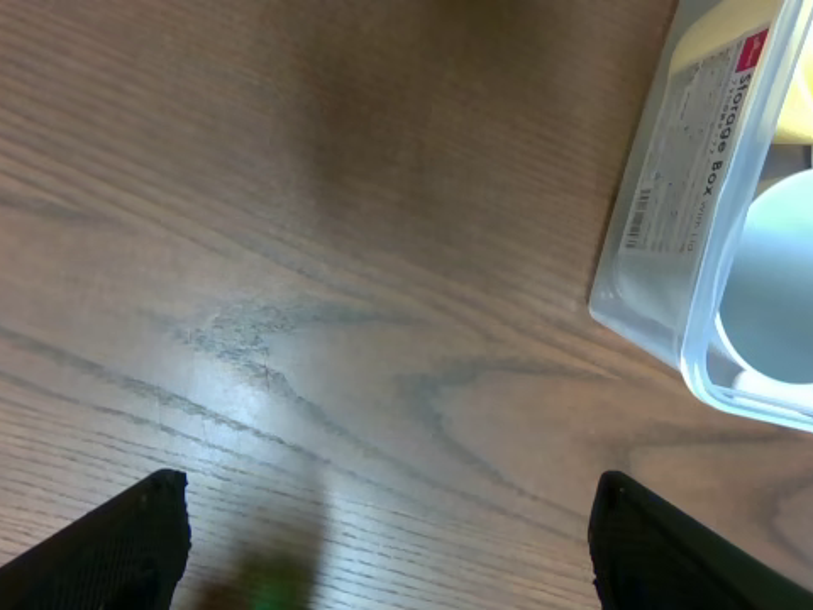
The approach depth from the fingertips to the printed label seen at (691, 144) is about 5 in.
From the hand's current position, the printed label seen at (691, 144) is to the right.
